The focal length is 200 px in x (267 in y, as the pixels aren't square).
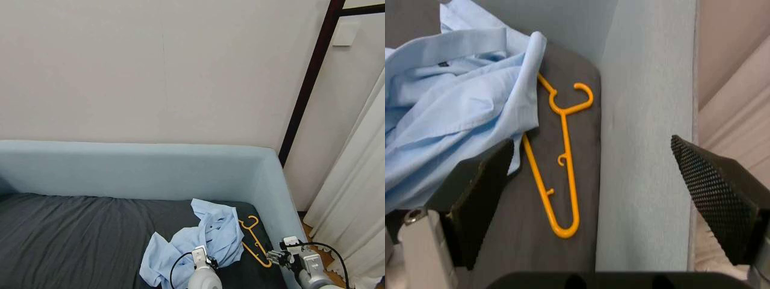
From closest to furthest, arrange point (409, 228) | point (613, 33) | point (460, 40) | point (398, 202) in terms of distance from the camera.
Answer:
point (409, 228), point (398, 202), point (460, 40), point (613, 33)

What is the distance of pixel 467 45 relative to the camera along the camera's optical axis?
0.344 metres

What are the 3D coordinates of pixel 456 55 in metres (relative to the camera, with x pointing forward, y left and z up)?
(0.334, 0.207, 0.117)

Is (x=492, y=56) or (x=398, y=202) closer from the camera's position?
(x=398, y=202)

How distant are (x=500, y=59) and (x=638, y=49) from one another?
26.1 cm

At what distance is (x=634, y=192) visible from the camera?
27.3cm

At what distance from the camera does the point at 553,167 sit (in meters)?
0.370

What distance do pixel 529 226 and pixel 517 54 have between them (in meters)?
0.239

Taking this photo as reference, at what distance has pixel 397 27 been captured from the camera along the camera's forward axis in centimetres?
41.5

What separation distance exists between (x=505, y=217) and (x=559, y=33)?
40.7 centimetres

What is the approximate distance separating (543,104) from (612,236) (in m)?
0.250

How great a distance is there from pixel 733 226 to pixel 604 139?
1.086 ft

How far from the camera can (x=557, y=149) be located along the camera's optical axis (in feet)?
1.275

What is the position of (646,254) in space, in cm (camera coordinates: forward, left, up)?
(24.0, -8.7, -10.0)

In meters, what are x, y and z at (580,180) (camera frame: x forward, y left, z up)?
(0.375, -0.009, -0.049)

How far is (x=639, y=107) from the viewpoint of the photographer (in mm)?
304

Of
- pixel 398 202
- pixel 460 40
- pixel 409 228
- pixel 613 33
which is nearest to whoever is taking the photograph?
pixel 409 228

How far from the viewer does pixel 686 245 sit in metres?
0.235

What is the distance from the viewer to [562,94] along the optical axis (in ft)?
1.504

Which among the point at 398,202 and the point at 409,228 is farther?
the point at 398,202

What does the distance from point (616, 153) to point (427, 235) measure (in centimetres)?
30.2

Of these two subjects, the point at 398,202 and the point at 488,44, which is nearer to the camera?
the point at 398,202

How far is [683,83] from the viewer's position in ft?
0.957
